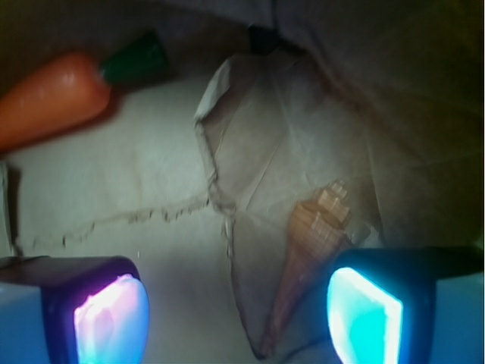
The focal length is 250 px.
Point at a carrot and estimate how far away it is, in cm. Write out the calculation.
Pixel: (66, 92)
Endpoints: (33, 74), (61, 130)
Apparent size = √((61 − 33)² + (130 − 74)²) = 63 px
True size ≈ 3.0 cm
Distance from the camera = focal length × true size / apparent size = 250 × 3.0 / 63 = 11.9 cm
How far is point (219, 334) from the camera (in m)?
0.12
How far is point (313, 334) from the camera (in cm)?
11.9
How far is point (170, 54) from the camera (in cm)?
13.2
